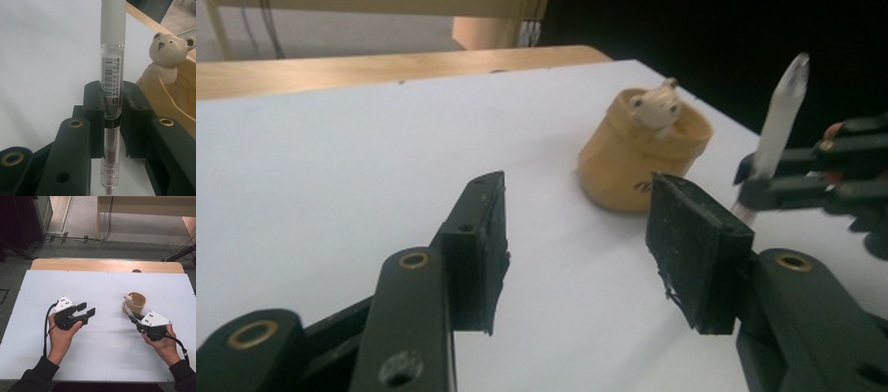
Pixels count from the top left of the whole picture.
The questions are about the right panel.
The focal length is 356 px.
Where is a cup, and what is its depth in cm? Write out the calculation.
Position in the image: (643, 151)
Endpoints: (588, 197), (683, 102)
Size in the image = sqrt((683 - 588)^2 + (197 - 102)^2) = 134 px
Actual size ≈ 9.9 cm
Distance from the camera = focal length * actual size / size in the image = 356 * 9.9 / 134 = 26.3 cm
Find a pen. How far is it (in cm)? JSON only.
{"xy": [785, 102], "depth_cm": 16.2}
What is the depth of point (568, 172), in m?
0.312
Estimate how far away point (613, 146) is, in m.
0.261
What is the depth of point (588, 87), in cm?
46.6
